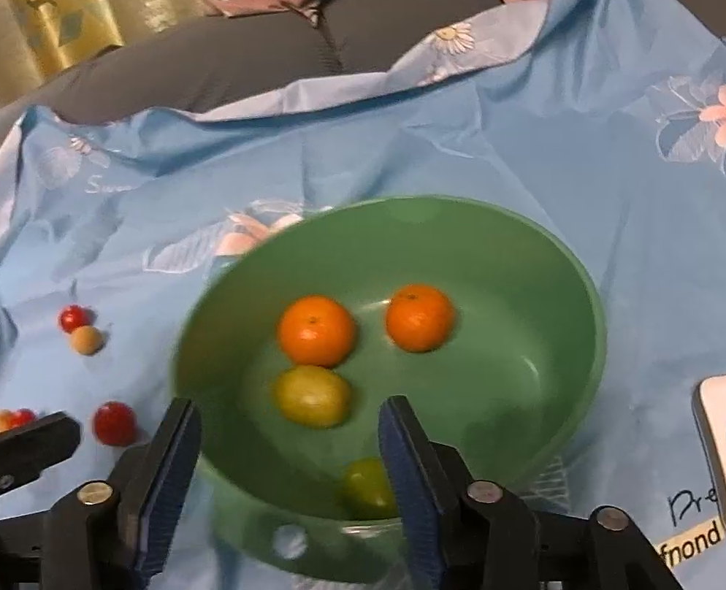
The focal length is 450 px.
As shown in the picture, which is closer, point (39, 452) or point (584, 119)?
point (39, 452)

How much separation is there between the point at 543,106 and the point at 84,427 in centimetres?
60.3

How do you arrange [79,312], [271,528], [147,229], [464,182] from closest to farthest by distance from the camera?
[271,528]
[79,312]
[464,182]
[147,229]

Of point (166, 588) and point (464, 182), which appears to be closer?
point (166, 588)

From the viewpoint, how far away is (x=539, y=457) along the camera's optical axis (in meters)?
0.133

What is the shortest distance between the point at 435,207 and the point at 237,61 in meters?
0.469

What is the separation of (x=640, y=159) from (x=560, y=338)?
33.6 cm

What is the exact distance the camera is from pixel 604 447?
0.681 feet

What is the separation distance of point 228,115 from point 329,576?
1.931 ft

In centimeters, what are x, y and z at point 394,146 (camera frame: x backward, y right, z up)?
(-44.0, 3.5, 15.0)

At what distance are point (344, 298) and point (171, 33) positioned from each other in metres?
0.578

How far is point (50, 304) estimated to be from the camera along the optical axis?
0.369 metres

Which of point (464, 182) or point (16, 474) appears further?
point (464, 182)

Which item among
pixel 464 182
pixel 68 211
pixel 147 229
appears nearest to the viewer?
pixel 464 182

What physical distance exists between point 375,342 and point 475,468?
0.349 feet

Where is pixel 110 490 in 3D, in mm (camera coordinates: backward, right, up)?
(-69, -46, -37)

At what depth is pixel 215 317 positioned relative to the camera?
0.241 m

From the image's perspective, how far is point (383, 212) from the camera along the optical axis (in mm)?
278

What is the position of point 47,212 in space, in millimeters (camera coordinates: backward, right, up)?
(-533, -457, 122)

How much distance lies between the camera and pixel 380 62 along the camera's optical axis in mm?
576

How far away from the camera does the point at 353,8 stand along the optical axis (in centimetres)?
56.3

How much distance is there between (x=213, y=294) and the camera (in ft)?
0.791

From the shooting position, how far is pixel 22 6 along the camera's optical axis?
2.267 feet
